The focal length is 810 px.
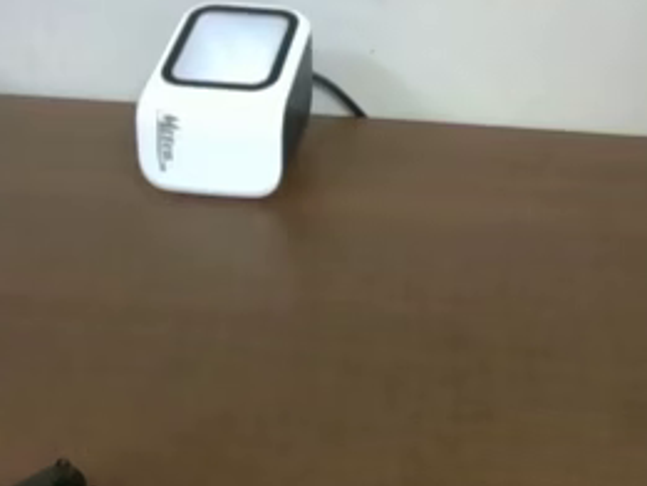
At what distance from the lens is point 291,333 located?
40.2 cm

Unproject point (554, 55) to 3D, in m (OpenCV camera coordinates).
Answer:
(0.173, -0.141, 0.581)

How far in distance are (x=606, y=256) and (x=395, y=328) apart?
14.0 cm

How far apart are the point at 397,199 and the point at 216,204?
11.2cm

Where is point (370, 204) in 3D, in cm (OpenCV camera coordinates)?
(3.2, -2.4, 51.3)

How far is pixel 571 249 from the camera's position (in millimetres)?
459

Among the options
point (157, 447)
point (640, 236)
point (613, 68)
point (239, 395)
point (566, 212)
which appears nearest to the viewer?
point (157, 447)

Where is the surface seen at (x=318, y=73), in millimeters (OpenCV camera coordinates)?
(-1, -131, 628)

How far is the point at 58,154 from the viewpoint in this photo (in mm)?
590

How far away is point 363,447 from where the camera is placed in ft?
1.098

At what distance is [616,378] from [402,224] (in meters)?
0.173

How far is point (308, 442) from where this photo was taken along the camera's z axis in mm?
338

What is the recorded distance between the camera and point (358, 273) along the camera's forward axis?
0.445 meters

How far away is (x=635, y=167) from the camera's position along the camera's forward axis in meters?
0.549

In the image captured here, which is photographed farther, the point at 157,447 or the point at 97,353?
the point at 97,353

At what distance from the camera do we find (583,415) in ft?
1.116

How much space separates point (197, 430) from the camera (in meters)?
0.351

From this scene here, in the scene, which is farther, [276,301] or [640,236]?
[640,236]

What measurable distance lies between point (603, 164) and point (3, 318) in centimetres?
38.6

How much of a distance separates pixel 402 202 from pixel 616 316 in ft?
0.539

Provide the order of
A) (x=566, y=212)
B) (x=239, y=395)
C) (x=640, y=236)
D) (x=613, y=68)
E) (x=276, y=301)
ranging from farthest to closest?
(x=613, y=68)
(x=566, y=212)
(x=640, y=236)
(x=276, y=301)
(x=239, y=395)

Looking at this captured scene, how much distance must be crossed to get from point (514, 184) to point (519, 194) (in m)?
0.013

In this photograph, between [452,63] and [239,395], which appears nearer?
[239,395]
